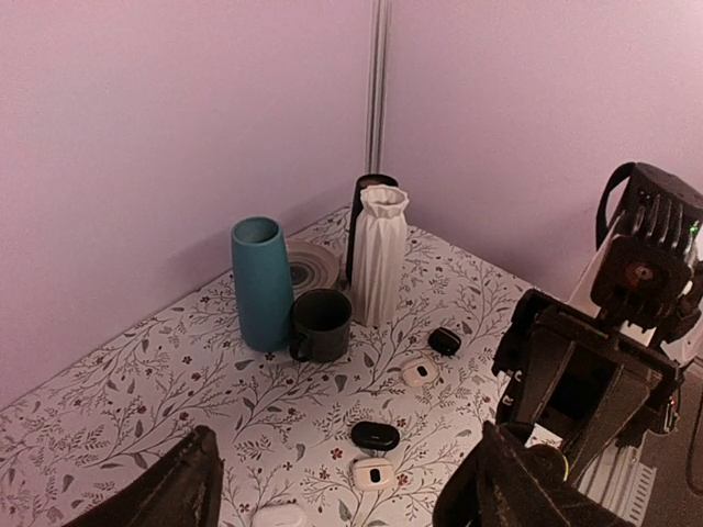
[request] I'm trying to tell which is farther from the camera, the spot at (501,266) or the spot at (146,293).
[reply] The spot at (501,266).
[request] I'm trying to tell which is farther from the camera, the spot at (393,332) or the spot at (378,437).
[reply] The spot at (393,332).
[request] I'm trying to tell which is farther from the camera, the spot at (520,428) or the spot at (209,124).
[reply] The spot at (209,124).
[request] please estimate depth for the spot at (309,384)
No need to be exact.
[reply] Approx. 55 cm.
[request] distance the spot at (393,332) and the spot at (146,293)
No need to be exact.
[reply] Approx. 46 cm.
[request] Can you estimate how far the spot at (520,428) is from the spot at (209,124)? No need to be exact.
[reply] Approx. 62 cm.
